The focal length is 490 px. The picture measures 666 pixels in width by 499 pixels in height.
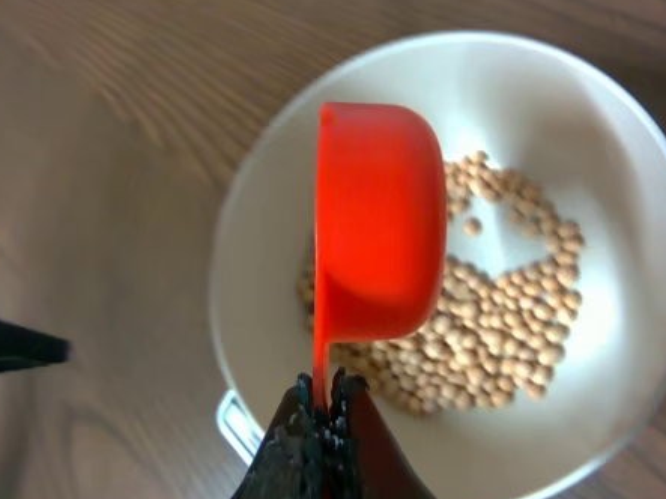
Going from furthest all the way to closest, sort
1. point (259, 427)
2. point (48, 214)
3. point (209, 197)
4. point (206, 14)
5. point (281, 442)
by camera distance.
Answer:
point (48, 214)
point (206, 14)
point (209, 197)
point (259, 427)
point (281, 442)

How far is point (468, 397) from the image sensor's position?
20.2 centimetres

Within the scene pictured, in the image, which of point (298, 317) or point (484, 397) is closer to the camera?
point (484, 397)

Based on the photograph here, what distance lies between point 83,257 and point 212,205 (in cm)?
14.6

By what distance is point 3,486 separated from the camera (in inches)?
15.42

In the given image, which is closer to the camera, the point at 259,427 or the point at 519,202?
the point at 259,427

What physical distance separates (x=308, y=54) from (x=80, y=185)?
0.822 ft

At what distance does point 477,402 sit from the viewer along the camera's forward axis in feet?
0.657

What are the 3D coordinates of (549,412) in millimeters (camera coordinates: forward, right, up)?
(180, 78, -59)

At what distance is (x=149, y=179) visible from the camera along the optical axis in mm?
400

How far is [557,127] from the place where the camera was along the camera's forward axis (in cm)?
18.1

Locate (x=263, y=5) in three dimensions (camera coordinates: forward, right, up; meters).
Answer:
(0.388, -0.056, 0.196)

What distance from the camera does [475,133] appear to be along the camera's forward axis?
21.5cm

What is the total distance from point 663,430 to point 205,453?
0.248 metres

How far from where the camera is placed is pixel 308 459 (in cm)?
7.1

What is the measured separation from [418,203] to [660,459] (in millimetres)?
187

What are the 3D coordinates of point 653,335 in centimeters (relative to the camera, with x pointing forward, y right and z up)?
(14.2, 9.1, -2.5)

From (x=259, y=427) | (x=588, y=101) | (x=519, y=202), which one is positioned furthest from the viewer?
(x=519, y=202)

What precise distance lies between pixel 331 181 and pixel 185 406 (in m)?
0.276

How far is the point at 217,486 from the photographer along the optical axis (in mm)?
298

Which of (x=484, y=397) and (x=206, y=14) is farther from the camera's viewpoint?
(x=206, y=14)

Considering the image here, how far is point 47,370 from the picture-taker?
1.316ft

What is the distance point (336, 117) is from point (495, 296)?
5.17 inches
